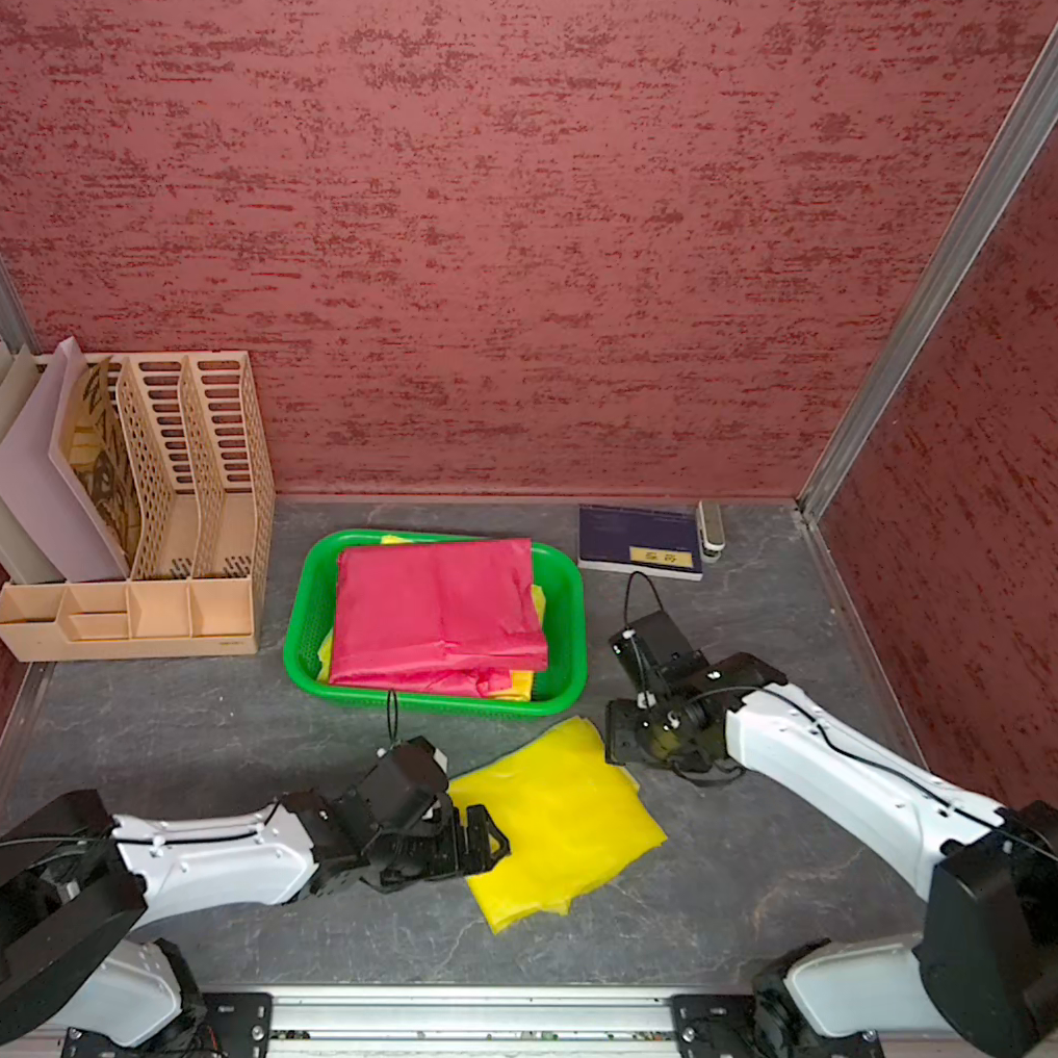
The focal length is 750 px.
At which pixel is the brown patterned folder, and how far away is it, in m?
(99, 445), 1.014 m
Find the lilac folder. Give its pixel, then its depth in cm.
(33, 473), 91.9 cm
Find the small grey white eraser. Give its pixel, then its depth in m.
(707, 549), 1.143 m
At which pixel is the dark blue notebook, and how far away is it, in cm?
(630, 542), 116.7 cm
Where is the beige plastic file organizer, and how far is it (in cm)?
(202, 515), 117.9 cm
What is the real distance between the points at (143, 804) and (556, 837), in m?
0.498
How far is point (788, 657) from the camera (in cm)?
104.8
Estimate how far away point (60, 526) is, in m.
0.957
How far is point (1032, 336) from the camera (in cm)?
83.4
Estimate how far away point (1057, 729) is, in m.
0.794
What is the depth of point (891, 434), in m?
1.081
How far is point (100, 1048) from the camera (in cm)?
74.3
